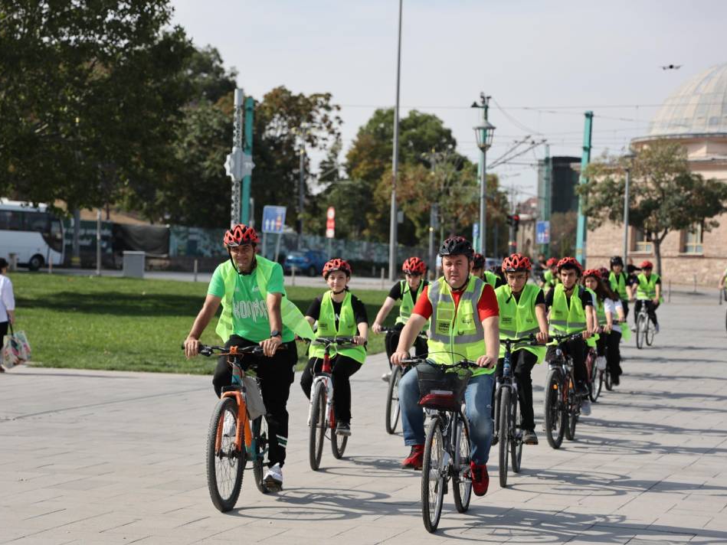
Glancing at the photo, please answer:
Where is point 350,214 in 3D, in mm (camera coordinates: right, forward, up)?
(-849, 77065, 3769)

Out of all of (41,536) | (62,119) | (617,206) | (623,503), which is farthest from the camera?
(617,206)

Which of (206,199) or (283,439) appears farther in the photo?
(206,199)

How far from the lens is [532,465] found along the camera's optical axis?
9.16 m

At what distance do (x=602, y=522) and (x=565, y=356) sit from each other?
4352 mm

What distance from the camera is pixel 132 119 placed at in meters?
27.8

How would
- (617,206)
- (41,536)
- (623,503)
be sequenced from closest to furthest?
(41,536)
(623,503)
(617,206)

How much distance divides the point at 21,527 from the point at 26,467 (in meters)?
2.00

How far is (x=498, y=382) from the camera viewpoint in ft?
29.1

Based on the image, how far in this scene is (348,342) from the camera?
9078 mm

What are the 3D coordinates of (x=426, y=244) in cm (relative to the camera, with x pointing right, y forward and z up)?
(419, 7893, 187)

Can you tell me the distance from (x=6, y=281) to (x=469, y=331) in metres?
9.40

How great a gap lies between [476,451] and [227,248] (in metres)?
2.08

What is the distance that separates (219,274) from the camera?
24.4ft

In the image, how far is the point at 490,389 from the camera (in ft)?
23.5

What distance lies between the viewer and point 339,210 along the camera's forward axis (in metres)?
77.5

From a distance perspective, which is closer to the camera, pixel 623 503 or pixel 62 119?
pixel 623 503

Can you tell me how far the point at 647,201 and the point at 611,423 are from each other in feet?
152

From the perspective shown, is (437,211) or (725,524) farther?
(437,211)

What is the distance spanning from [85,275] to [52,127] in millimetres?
17558

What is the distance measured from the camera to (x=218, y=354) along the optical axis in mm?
7084

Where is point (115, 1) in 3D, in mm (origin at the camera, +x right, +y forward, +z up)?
(-5873, 27998, 6408)

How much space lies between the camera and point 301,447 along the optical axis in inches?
385
